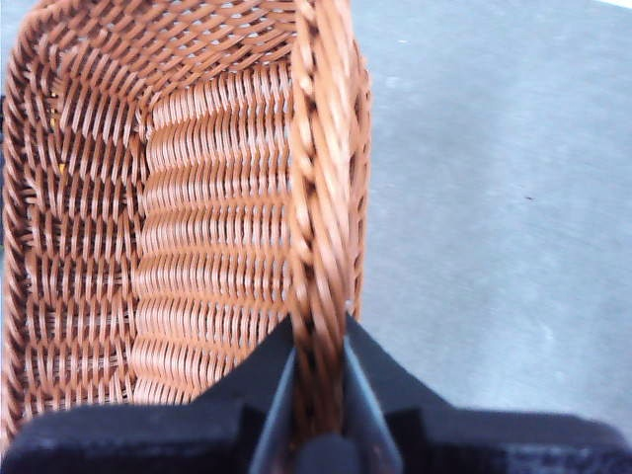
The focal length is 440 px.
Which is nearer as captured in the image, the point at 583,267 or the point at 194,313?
the point at 194,313

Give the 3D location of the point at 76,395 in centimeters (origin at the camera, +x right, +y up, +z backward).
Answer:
(-12.5, -8.1, -22.6)

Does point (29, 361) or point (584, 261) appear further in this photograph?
point (584, 261)

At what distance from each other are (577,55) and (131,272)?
0.53 metres

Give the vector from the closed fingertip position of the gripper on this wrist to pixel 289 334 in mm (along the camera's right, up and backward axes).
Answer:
(-8, 1, 23)

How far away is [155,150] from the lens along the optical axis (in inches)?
9.99

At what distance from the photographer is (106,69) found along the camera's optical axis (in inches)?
9.19

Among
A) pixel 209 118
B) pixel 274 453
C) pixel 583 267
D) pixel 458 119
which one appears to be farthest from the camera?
pixel 458 119

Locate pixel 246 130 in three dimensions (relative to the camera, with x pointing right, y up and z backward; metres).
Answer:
(-0.038, 0.051, -0.217)

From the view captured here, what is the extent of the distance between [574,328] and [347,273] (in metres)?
0.39

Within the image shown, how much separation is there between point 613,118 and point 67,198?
0.53 metres

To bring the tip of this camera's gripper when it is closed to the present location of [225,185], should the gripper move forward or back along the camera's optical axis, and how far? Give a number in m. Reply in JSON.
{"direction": "forward", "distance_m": 0.085}

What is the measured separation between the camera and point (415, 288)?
42.5 cm

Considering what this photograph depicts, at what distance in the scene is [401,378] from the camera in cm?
9.2

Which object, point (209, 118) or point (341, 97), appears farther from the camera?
point (209, 118)

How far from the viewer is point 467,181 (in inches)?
18.22

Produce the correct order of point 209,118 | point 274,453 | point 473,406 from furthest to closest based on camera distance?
point 473,406 > point 209,118 > point 274,453

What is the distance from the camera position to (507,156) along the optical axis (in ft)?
1.55

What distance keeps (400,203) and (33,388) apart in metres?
0.34

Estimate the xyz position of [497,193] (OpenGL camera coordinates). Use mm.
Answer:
(178, 44, -459)

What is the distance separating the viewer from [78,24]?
0.21 m

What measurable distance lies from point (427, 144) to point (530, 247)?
0.485 ft

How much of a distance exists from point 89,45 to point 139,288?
0.418 feet

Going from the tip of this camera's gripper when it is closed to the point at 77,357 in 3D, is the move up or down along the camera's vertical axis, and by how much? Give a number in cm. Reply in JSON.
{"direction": "down", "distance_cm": 3.7}

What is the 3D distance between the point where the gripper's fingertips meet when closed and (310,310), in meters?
0.03

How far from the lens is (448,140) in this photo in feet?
1.57

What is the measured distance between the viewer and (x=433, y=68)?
1.664 ft
